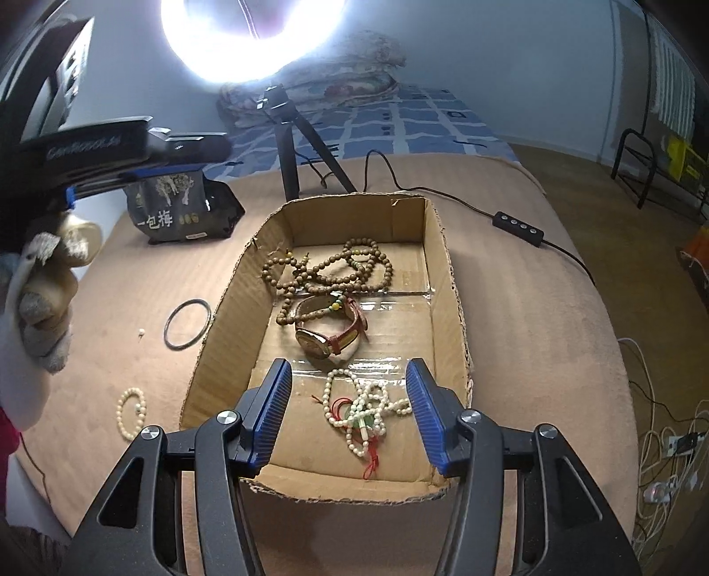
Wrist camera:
distance from camera to the spot at pixel 546,207?
Answer: 32.1 cm
Report the depth value at the spot at pixel 165,379.
Answer: 23.4 cm
How far off is the spot at pixel 314,344 from whoever took this picture?
Answer: 21.0 cm
What's the distance to the spot at pixel 394,229 from the camera position?
Answer: 28.9 cm
